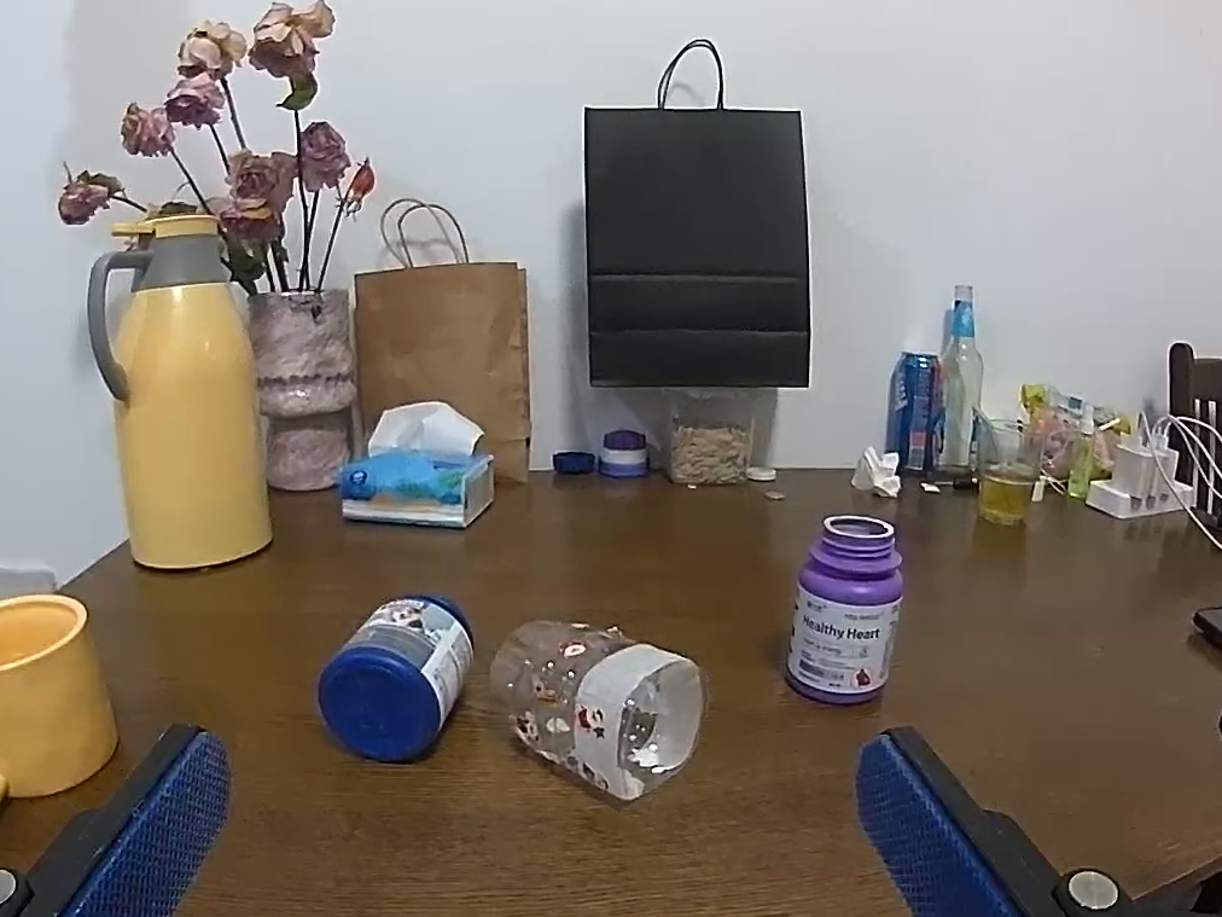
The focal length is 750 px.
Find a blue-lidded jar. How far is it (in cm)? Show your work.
Pixel: (399, 677)
Edge pixels: (340, 648), (455, 705)
Apparent size = √((455 - 340)² + (705 - 648)²) = 128 px
Physical size ≈ 6.1 cm
Depth = focal length · physical size / apparent size = 750 · 6.1 / 128 = 35.7 cm
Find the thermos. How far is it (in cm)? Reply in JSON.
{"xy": [191, 405], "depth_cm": 56.8}
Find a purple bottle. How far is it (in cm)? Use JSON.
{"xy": [845, 613], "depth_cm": 37.7}
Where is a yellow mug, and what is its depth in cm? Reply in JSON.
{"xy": [18, 701], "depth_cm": 27.9}
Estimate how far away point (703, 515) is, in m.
0.75
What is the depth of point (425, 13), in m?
0.79
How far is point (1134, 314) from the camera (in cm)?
89.3
